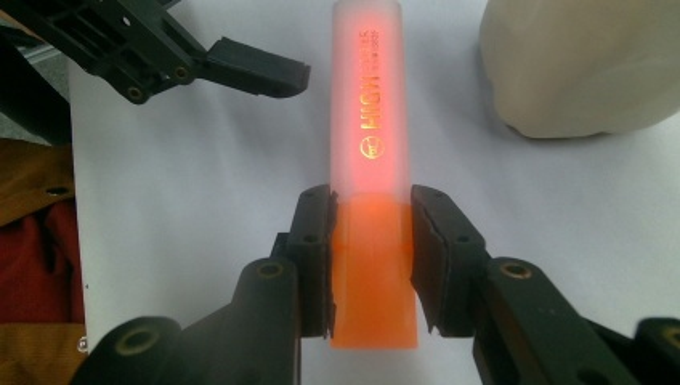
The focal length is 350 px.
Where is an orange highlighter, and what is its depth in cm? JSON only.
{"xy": [374, 295], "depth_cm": 7.9}
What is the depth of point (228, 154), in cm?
19.2
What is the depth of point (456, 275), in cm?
7.0
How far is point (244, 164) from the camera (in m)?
0.189
